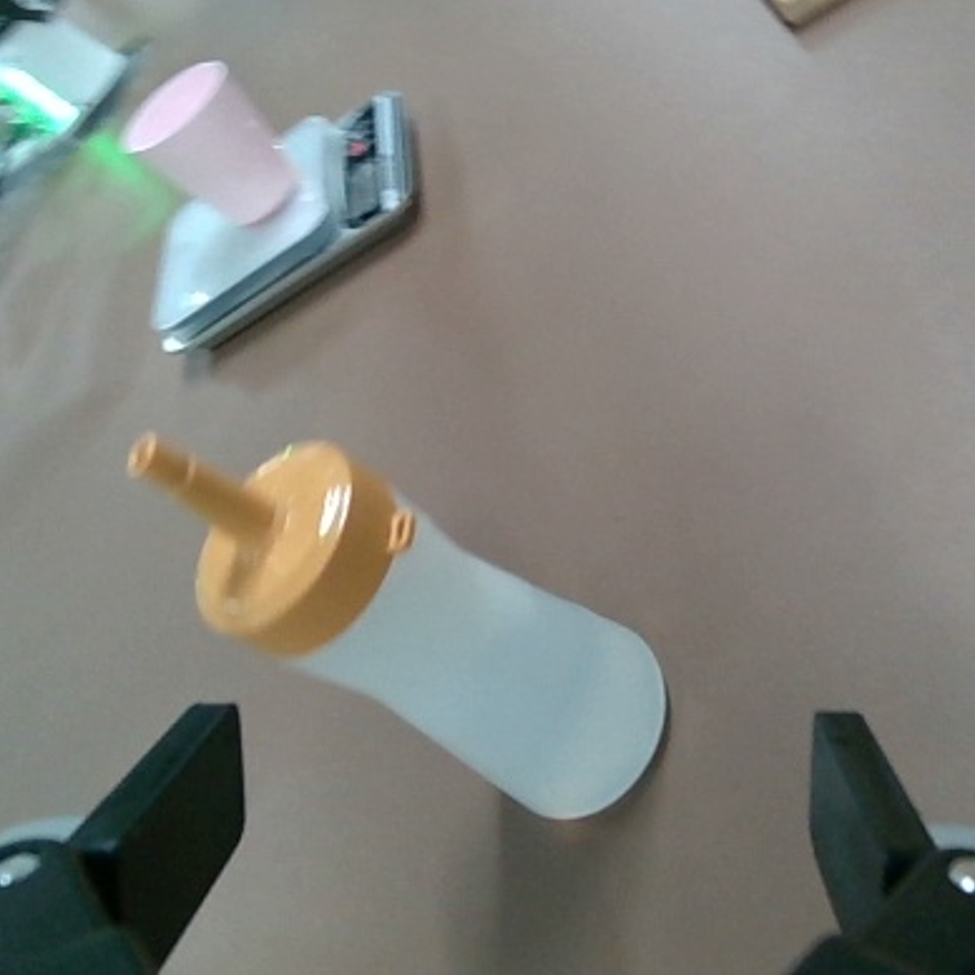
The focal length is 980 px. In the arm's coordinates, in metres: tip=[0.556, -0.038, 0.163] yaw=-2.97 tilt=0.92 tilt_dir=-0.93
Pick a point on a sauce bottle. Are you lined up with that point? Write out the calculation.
Sauce bottle: at (443, 644)
Where the gripper would land if lowered vertically: (852, 892)
Offset right in the image ≈ -0.067 m
Offset up in the image ≈ 0.050 m
Image right, in the arm's axes = (cos(yaw), sin(yaw)) = (cos(-2.97), sin(-2.97)) = (-0.985, -0.171)
Image up, in the arm's axes = (-sin(yaw), cos(yaw)) = (0.171, -0.985)
Move = offset right × image right + offset up × image up = -0.067 × (-0.985, -0.171) + 0.050 × (0.171, -0.985) = (0.075, -0.038) m
Target = tip + move = (0.556, -0.038) + (0.075, -0.038) = (0.631, -0.076) m
Length of the move = √(0.075² + (-0.038)²) = 0.084 m
Lined up (within 0.02 m)? 0.084 ≥ 0.02, so no
